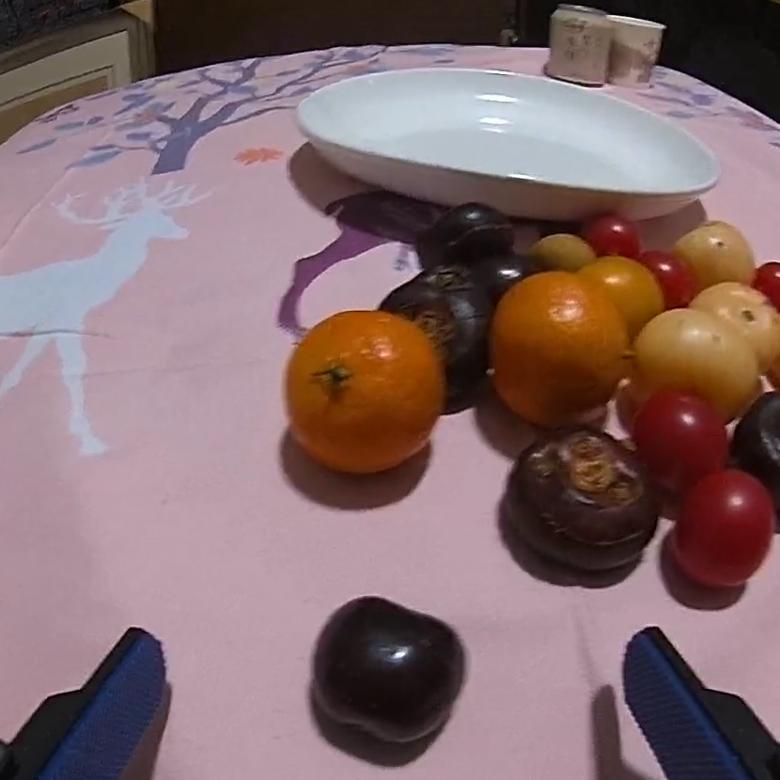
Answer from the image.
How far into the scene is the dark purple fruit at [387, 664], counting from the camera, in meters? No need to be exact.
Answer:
0.11
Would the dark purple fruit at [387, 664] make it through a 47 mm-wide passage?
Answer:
yes
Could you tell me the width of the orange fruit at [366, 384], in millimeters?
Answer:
42
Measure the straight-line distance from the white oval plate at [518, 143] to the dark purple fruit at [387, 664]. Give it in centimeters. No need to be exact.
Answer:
35
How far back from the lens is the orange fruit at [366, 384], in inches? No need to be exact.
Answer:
6
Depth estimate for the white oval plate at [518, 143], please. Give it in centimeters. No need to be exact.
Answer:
33
